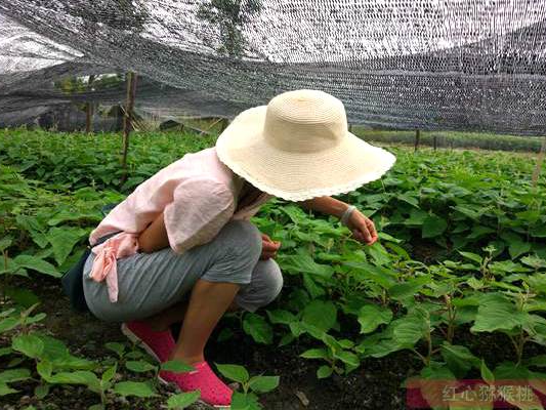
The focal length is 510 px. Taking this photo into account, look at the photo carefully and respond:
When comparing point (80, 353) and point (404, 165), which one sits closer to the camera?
point (80, 353)

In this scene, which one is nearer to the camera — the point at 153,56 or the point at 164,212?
the point at 164,212

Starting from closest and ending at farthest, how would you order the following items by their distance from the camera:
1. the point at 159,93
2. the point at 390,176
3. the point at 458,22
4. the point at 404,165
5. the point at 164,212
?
the point at 164,212 → the point at 458,22 → the point at 390,176 → the point at 404,165 → the point at 159,93

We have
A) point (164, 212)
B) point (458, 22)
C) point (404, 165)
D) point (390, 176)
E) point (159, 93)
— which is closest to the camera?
point (164, 212)

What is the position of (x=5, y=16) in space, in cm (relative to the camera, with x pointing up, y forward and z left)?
(150, 399, 214)

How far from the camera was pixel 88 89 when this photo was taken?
7.37 m

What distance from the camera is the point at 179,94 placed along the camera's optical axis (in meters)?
6.28

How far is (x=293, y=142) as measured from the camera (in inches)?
53.5

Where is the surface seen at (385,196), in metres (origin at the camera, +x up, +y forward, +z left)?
(0.06, 3.23, -0.72)

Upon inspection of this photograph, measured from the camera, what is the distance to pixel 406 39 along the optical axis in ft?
8.91

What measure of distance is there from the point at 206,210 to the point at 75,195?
163cm

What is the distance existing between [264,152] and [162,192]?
0.33 metres

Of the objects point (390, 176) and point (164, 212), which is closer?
point (164, 212)

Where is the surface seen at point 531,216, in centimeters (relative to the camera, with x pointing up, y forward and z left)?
(-6, 272, -137)

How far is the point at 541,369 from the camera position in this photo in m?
1.60

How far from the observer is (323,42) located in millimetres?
2948

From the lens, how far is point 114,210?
1655 mm

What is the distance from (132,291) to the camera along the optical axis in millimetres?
1517

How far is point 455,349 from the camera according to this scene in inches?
56.8

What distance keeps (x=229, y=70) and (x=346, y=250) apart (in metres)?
2.06

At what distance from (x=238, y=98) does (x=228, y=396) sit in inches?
134

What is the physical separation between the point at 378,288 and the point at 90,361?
0.97 metres

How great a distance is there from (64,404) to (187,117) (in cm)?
832
